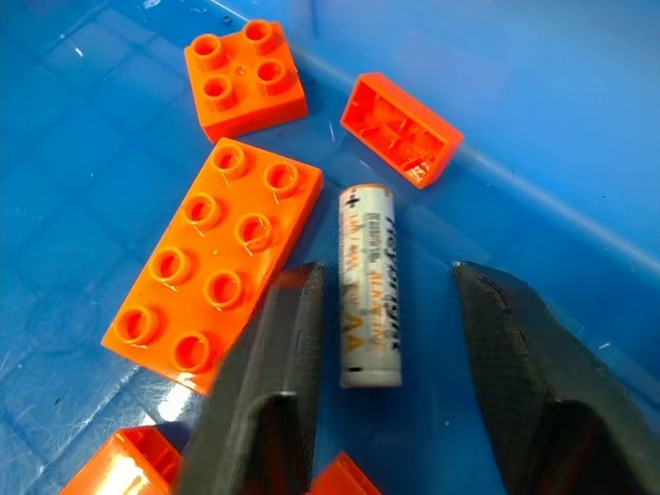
Width across the silver battery, please. Answer in a sentence.
I'd estimate 14 millimeters.
How long is the silver battery, as best you can tell? Tell me briefly.
Around 49 millimeters long.
Give me the depth of the silver battery. Tell me briefly.
Somewhere near 101 millimeters.
